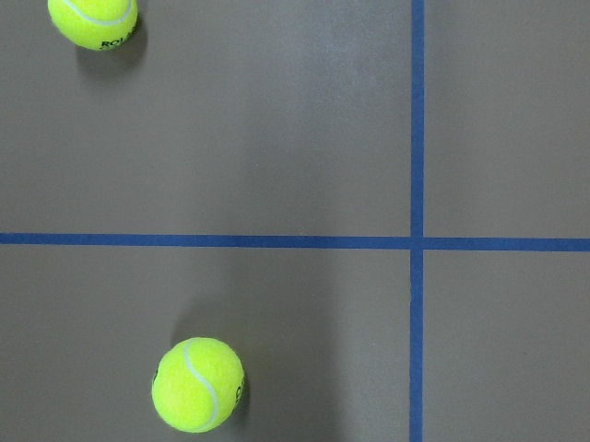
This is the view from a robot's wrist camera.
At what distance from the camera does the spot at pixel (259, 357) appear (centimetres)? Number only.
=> 35.6
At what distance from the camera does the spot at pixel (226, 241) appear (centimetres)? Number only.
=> 36.3
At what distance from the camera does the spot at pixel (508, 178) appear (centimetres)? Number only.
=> 33.6
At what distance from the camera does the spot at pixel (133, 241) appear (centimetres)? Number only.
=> 37.3
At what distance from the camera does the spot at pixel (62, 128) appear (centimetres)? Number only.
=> 38.6
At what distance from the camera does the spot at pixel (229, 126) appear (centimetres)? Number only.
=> 36.6
